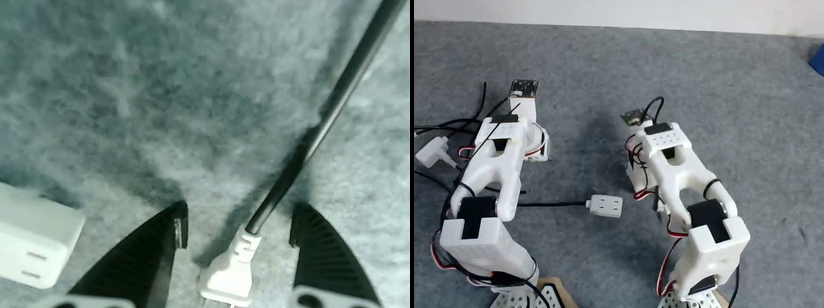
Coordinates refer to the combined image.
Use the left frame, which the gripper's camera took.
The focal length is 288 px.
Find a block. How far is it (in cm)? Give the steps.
Position in the image: (36, 241)
Edges: (18, 282), (44, 198)
Size in the image = sqrt((44 - 18)^2 + (282 - 198)^2) = 88 px
Physical size ≈ 3.5 cm
Distance = focal length * physical size / size in the image = 288 * 3.5 / 88 = 11.5 cm
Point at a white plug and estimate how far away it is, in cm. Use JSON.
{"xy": [225, 280], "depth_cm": 12.7}
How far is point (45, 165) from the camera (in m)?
0.107
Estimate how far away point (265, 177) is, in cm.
10.7
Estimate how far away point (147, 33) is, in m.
0.082
